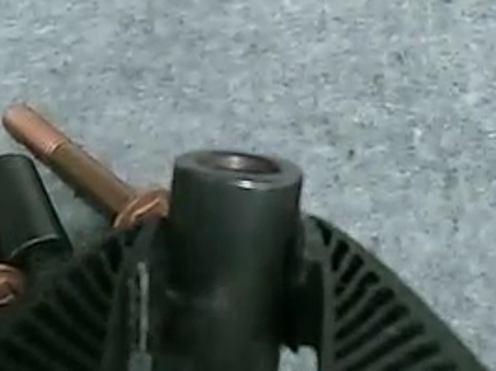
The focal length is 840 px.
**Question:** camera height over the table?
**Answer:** It's 190mm up.

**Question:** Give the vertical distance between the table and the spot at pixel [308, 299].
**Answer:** Its height is 85mm.

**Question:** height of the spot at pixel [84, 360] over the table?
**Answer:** It's 105mm up.

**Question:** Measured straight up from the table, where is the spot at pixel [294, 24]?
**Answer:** Its height is 0mm.

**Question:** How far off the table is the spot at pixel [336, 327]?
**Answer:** Its height is 95mm.

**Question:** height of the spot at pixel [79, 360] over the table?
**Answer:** It's 106mm up.

